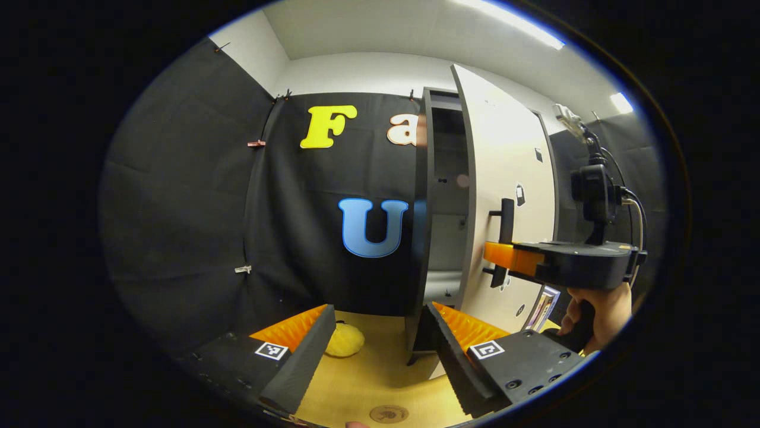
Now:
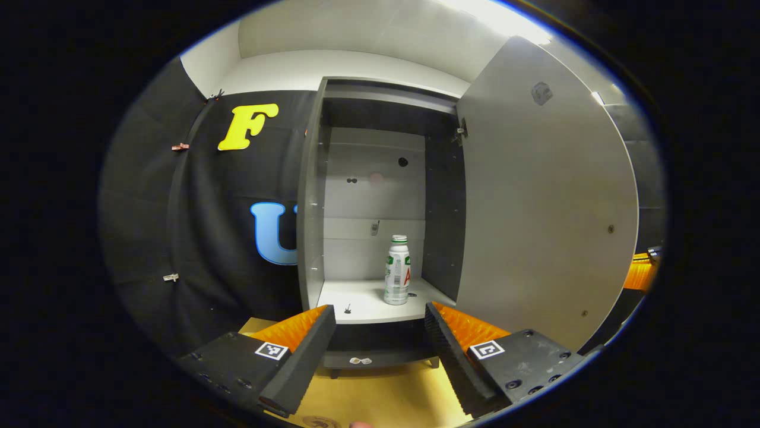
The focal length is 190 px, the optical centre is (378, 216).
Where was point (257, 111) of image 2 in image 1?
[336, 112]
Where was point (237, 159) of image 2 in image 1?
[321, 156]
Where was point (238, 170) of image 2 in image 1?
[323, 167]
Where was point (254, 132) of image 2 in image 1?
[336, 132]
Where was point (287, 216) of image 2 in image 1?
[375, 212]
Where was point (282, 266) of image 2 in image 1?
[367, 259]
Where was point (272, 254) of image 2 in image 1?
[358, 247]
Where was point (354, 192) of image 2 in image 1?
[446, 191]
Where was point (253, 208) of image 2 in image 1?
[341, 203]
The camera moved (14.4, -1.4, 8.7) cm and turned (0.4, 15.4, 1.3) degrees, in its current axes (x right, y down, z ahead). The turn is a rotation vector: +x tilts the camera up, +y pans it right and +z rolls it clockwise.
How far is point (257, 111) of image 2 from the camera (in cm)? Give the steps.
Match in image 1: (336, 112)
Lens distortion: too large to triangulate
Estimated depth ≈ 66.8 cm
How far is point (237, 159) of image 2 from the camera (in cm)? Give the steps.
Match in image 1: (321, 156)
Lens distortion: too large to triangulate
Estimated depth ≈ 65.5 cm
